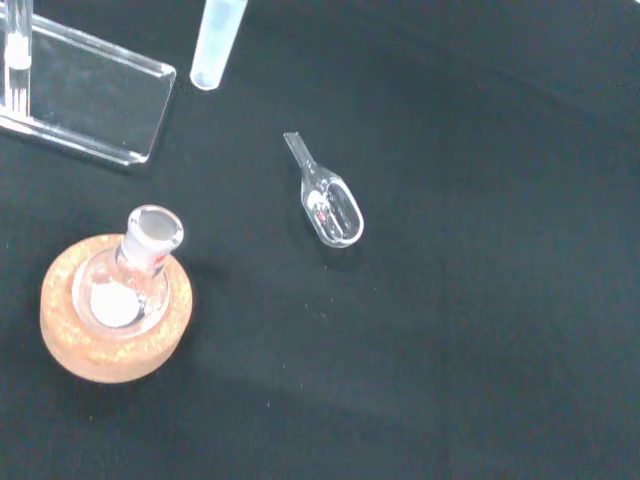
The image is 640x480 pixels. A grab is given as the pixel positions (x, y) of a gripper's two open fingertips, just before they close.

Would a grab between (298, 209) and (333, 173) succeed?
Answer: Yes

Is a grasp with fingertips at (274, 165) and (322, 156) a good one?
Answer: Yes

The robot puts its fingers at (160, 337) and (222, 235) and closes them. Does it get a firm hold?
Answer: No

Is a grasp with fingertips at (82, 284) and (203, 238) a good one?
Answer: Yes

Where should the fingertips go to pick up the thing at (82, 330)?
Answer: [[92, 222], [196, 290]]

